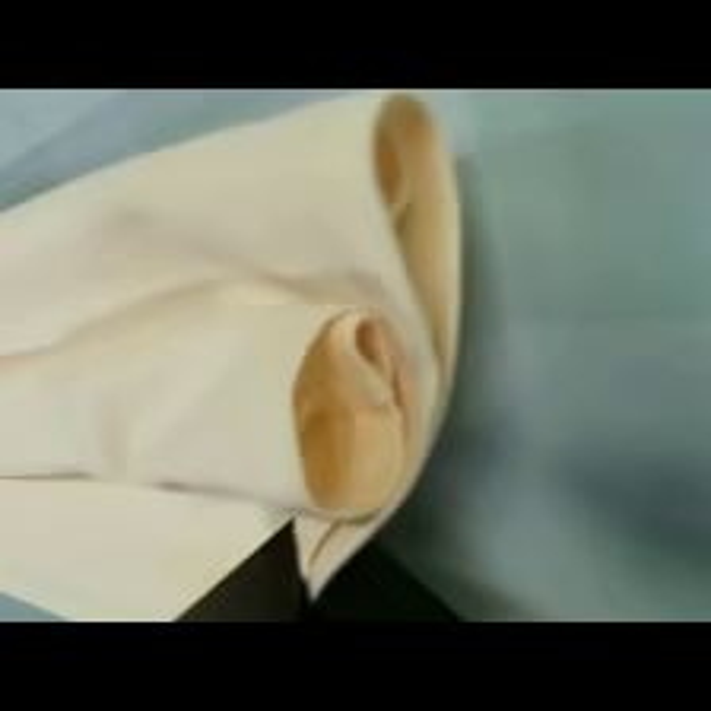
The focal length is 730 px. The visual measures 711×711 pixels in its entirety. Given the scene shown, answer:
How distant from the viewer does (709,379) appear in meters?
0.12

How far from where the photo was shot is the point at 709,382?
125 mm
